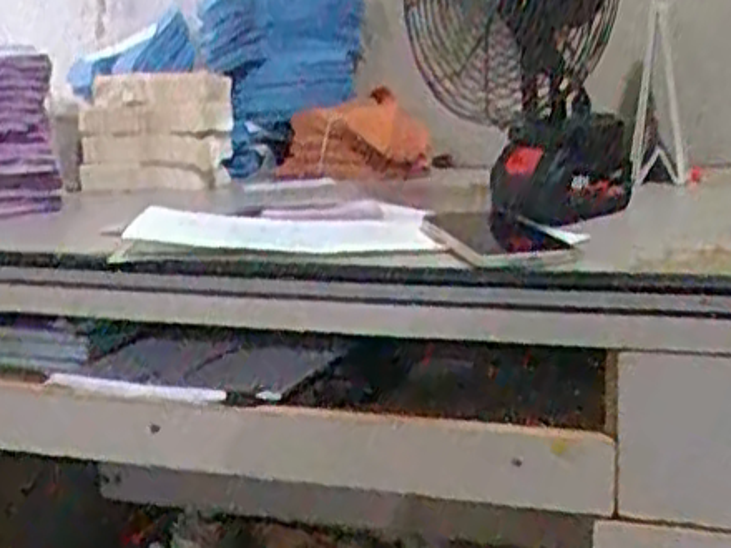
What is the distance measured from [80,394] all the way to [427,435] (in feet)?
1.025

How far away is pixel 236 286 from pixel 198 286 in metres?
0.041

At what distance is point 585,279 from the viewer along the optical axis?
2.166ft

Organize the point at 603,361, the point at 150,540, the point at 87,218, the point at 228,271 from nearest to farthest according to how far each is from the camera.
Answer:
the point at 603,361, the point at 228,271, the point at 150,540, the point at 87,218

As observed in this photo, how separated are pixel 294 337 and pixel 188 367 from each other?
0.107 m

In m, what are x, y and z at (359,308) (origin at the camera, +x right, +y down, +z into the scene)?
(-0.004, 0.025, 0.732)

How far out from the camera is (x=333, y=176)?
3.690 ft

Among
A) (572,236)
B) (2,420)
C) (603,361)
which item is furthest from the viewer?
(2,420)

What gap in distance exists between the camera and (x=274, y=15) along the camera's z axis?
3.582 feet

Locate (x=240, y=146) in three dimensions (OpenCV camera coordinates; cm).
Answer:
(-14.4, -14.6, 115.5)

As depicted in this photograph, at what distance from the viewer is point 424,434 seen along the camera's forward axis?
0.729 meters

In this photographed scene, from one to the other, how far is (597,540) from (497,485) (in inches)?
3.23

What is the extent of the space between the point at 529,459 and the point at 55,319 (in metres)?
0.435

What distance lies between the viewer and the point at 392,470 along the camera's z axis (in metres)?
0.749

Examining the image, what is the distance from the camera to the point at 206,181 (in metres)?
1.088

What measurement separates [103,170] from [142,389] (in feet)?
1.155

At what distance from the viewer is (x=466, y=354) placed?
696 millimetres

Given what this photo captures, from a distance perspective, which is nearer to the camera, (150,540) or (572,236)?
(572,236)

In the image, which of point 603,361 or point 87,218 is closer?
point 603,361

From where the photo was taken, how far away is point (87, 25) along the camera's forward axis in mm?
1303

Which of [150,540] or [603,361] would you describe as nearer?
[603,361]

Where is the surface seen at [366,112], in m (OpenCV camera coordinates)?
(0.001, -0.170, 1.058)

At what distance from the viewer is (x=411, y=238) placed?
0.776 metres
